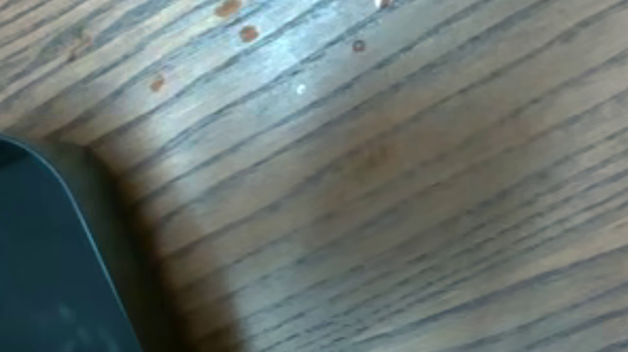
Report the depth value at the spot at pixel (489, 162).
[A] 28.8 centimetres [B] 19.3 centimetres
[B]
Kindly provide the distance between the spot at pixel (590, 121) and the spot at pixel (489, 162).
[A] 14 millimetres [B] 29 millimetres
[B]
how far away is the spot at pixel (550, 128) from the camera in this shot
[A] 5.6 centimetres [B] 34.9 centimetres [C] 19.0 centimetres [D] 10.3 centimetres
[C]
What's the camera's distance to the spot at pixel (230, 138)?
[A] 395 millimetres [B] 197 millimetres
[B]
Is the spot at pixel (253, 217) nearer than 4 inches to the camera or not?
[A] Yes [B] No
[B]
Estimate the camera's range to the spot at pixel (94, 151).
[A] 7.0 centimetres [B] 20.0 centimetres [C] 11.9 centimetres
[B]
